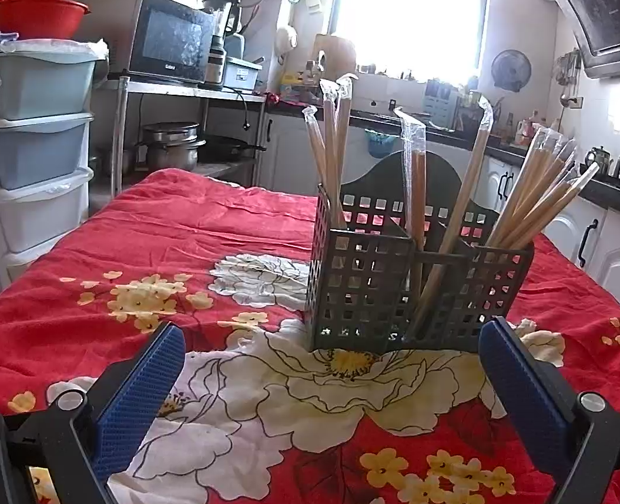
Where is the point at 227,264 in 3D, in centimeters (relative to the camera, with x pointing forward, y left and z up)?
(38.4, 8.8, -1.4)

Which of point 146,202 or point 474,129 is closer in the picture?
point 146,202

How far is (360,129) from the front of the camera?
1.831m

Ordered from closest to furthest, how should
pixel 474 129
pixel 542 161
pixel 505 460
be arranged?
pixel 505 460 < pixel 542 161 < pixel 474 129

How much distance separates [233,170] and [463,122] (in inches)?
59.53

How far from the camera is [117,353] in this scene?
232 mm

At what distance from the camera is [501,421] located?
0.706ft

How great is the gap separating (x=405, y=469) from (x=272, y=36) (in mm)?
2354

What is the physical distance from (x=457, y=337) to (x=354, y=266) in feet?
0.389

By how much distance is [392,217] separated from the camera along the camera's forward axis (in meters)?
0.312

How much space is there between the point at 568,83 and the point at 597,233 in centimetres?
168.0

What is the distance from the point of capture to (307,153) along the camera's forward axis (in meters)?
1.951

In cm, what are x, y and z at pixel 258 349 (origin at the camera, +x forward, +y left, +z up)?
(25.3, 3.7, -7.0)

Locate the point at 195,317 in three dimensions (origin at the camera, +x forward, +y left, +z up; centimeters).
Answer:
(29.1, 9.6, -5.6)

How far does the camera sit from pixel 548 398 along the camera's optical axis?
6.3 centimetres

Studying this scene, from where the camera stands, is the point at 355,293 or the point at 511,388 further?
the point at 355,293

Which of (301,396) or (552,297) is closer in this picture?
(301,396)

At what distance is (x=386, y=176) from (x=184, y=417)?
0.240 meters

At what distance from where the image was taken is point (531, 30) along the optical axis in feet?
6.033

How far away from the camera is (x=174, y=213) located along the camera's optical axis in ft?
1.617

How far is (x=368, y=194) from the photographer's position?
30.4cm

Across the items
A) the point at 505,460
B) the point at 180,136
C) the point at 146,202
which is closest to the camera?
the point at 505,460

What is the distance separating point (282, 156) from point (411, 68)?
1154mm
